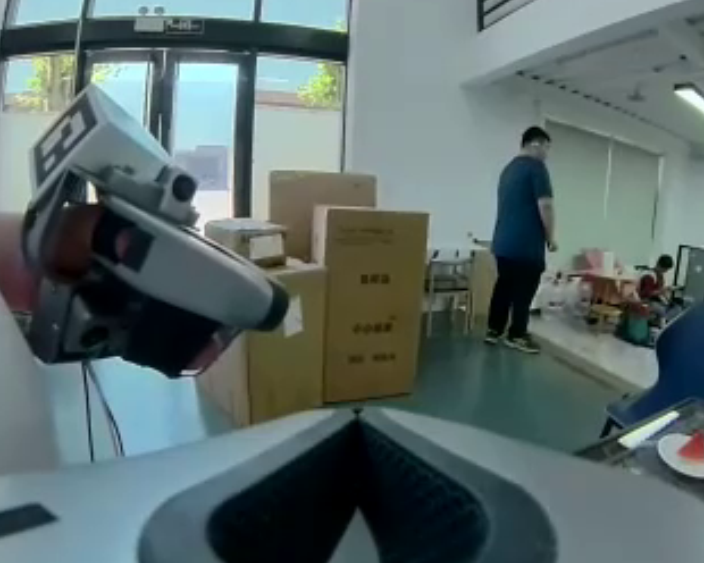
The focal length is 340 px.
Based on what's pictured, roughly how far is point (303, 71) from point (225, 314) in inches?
144.32

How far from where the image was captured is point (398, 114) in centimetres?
318.0

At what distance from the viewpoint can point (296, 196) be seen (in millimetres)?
2204

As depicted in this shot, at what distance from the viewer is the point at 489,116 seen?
11.317 feet

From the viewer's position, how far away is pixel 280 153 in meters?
3.25

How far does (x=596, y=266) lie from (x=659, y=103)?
2408 mm

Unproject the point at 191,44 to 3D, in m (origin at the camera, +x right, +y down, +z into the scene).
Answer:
(-1.565, -2.234, 2.673)

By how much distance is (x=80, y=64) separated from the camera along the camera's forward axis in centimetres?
246.5

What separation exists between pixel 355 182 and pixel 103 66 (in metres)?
2.84

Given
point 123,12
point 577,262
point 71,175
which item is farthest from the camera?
point 577,262

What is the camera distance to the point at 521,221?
2556 mm

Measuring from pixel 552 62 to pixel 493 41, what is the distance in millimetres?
754

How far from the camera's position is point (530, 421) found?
1.83m

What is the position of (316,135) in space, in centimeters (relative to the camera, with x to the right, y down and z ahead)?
(-37.0, -149.3, 330.1)

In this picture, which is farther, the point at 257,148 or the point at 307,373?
the point at 257,148

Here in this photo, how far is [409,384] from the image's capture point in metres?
2.09

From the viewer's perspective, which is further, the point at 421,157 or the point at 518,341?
the point at 421,157

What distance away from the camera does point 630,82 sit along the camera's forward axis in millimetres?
2846

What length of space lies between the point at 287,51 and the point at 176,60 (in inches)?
43.60

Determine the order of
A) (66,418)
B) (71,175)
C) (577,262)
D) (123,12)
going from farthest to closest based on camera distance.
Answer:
(577,262) > (123,12) > (66,418) > (71,175)

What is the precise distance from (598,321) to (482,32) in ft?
11.85

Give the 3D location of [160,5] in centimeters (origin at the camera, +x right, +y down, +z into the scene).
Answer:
(-189.8, -260.8, 246.0)

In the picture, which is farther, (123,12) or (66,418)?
(123,12)
